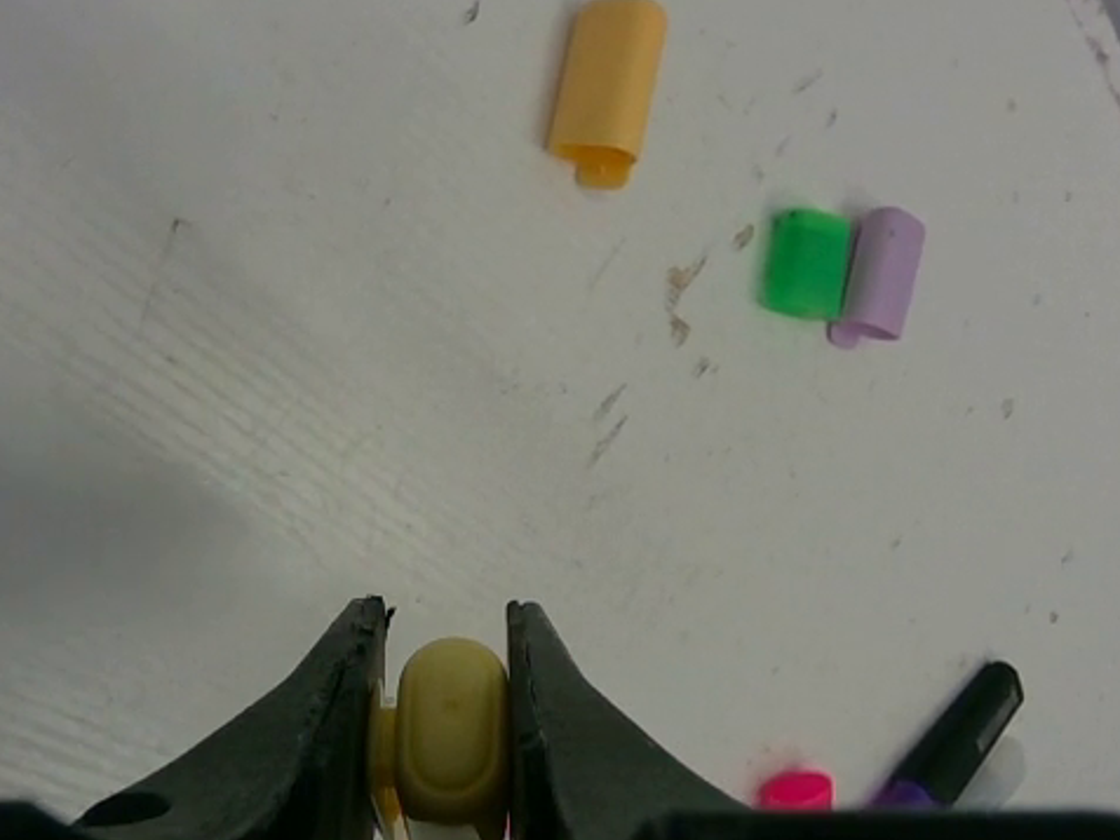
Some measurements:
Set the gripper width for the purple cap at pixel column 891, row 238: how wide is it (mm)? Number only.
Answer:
22
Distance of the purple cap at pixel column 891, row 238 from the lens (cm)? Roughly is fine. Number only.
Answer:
29
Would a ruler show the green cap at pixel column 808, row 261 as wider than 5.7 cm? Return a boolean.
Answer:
false
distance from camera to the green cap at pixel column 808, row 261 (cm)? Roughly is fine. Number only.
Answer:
28
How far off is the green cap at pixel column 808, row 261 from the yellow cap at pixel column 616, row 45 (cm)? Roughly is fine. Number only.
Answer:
9
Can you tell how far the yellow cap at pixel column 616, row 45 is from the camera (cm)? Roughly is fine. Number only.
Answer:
23
